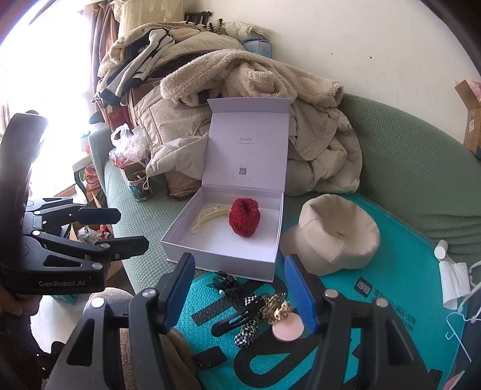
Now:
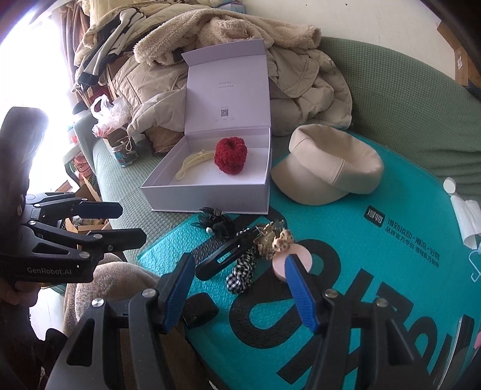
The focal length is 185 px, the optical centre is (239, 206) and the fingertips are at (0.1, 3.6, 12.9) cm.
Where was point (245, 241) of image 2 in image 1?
[252, 309]
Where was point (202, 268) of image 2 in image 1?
[216, 328]
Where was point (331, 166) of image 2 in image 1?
[332, 248]
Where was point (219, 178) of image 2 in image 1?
[231, 239]
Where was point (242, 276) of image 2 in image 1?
[248, 337]
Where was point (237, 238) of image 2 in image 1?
[247, 307]
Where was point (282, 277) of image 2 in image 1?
[279, 338]
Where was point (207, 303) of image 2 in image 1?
[218, 354]
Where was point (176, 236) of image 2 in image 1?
[191, 291]
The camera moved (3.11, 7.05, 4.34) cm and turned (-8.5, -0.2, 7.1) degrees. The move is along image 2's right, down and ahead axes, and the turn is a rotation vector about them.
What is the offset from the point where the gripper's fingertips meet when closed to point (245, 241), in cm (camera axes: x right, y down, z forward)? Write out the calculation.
In image 1: (252, 309)
Lens distortion: too large to triangulate
Depth ≈ 22.4 cm
Right of the camera = (x - centre x) · depth / focal length = (245 - 239) · 22.4 / 185 = 0.7 cm
Down from the camera = (y - centre y) · depth / focal length = (241 - 206) · 22.4 / 185 = 4.2 cm
Offset = (right, down, depth) - fingertips = (0.7, 4.2, 22.4) - (0.1, 3.6, 12.9) = (0.6, 0.6, 9.5) cm
Would the fingertips close on that exact spot? no
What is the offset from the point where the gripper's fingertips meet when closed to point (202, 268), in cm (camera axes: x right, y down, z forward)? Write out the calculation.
In image 1: (216, 328)
Lens distortion: large, but it mostly cancels out here
Without the rotation = (216, 328) rotated by (8.5, 0.2, -7.1) degrees = (231, 294)
Parallax in x = 231 - 202 = 29 px
Pixels from centre = 231 - 239 = -8 px
Depth = (focal length · move right - pixels from centre · move ahead) / parallax = (185 · 3.11 - (-8) · 4.34) / 29 = (575.35 - (-34.72)) / 29 = 610.07 / 29 = 21.0 cm
Right of the camera ≈ -4.4 cm
Down from the camera ≈ 7.4 cm
Offset = (right, down, depth) - fingertips = (-4.4, 7.4, 21.0) - (0.1, 3.6, 12.9) = (-4.5, 3.8, 8.1) cm
Would the fingertips close on that exact spot? no
